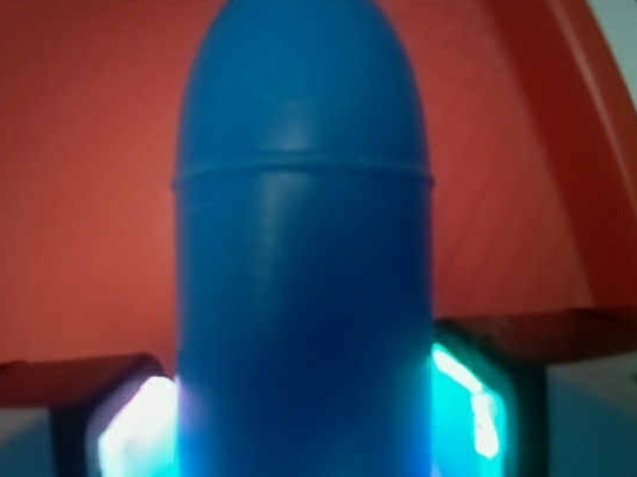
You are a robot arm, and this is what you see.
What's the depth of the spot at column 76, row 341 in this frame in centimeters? 12.4
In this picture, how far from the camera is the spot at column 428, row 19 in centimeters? 12.2
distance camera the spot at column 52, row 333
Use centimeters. 12.4
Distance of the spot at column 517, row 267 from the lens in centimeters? 11.9
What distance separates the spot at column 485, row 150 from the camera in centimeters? 12.1
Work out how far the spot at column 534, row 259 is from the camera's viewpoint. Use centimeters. 11.9
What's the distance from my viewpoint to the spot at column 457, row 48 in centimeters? 12.2
